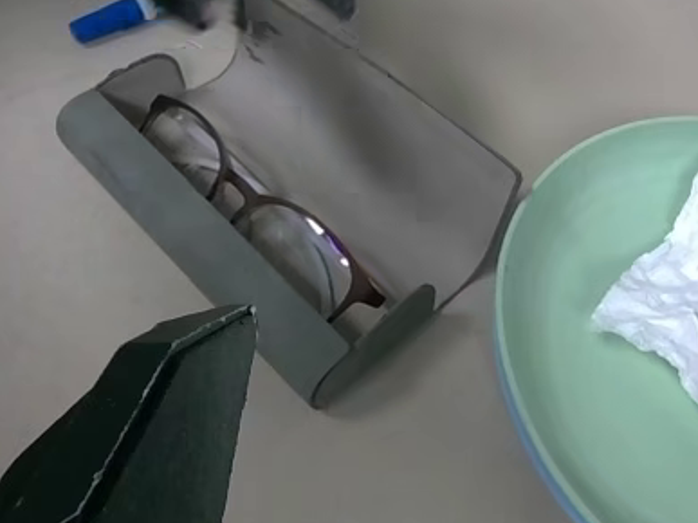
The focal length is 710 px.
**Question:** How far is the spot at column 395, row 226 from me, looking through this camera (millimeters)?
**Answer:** 265 mm

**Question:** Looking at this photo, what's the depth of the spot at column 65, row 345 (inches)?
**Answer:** 9.6 in

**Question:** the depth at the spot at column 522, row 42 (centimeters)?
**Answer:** 32.3 cm

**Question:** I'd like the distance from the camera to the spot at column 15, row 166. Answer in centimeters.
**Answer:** 28.1 cm

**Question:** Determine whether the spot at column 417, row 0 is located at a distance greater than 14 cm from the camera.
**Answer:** yes

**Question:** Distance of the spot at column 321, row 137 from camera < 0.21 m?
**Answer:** no

